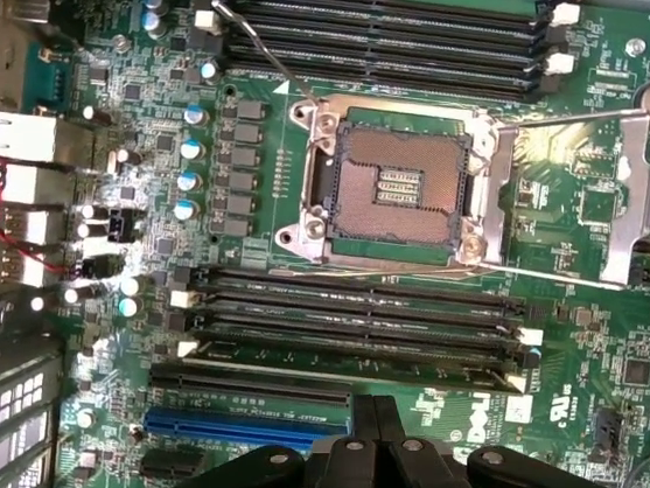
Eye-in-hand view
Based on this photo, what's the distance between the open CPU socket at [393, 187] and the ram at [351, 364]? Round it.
I get 3 inches.
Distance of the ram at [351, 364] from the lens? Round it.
It's roughly 8 inches from the lens.
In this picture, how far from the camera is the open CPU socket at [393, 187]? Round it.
The open CPU socket at [393, 187] sits about 8 inches away.
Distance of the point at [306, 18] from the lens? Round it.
The depth is 8 inches.
